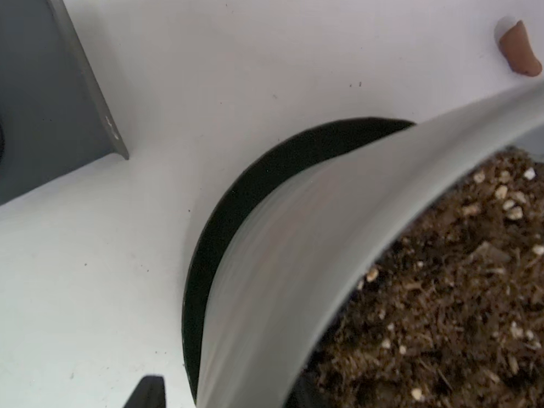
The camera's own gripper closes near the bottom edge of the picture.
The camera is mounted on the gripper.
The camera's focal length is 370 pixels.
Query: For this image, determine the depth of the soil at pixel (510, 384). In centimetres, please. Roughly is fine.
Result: approximately 15 cm
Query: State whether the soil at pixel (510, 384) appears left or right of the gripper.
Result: right
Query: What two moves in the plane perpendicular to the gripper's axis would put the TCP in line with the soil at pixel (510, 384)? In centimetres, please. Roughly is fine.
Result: 11 cm right; 5 cm down
